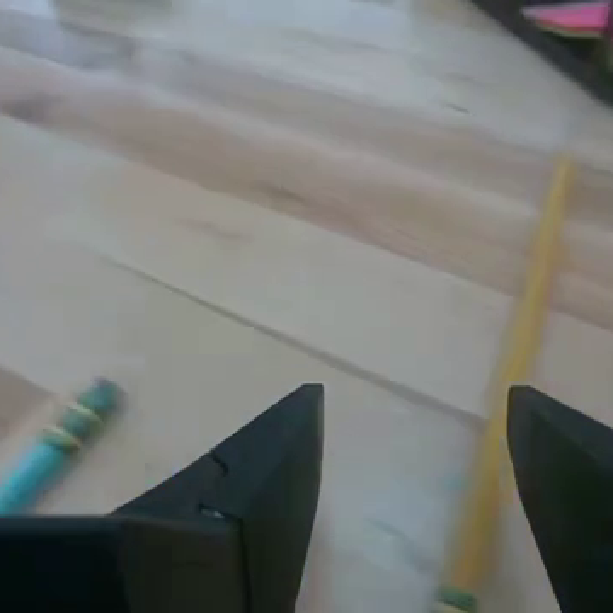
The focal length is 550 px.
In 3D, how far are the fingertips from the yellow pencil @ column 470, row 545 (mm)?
The distance separating the yellow pencil @ column 470, row 545 from the fingertips is 36 millimeters.

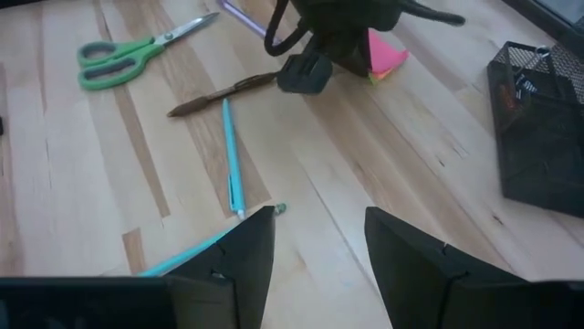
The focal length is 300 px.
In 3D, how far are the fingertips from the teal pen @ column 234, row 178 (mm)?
The distance separating the teal pen @ column 234, row 178 from the fingertips is 191 millimeters.

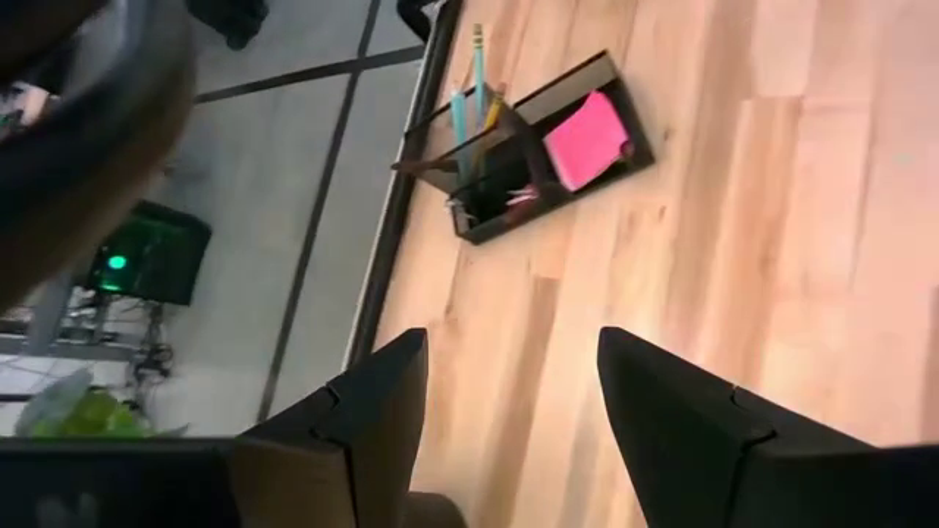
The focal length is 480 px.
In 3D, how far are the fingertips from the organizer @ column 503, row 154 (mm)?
The distance separating the organizer @ column 503, row 154 from the fingertips is 405 millimeters.

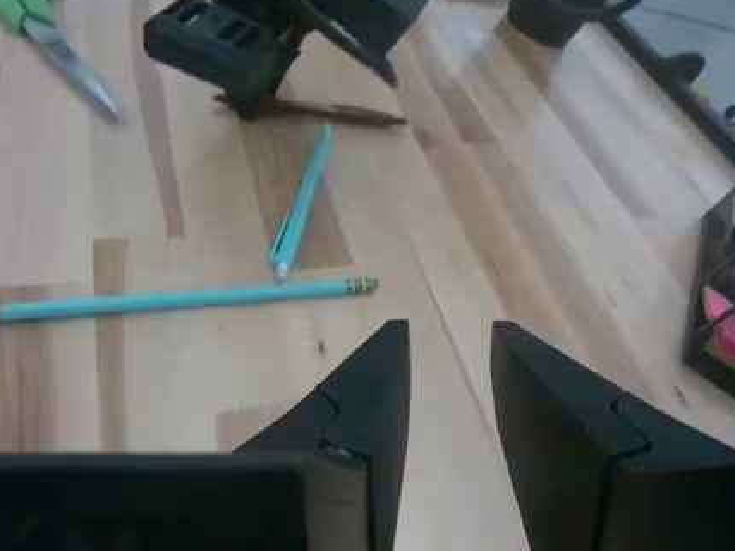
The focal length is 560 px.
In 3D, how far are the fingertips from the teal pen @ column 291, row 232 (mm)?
The distance separating the teal pen @ column 291, row 232 from the fingertips is 223 millimeters.

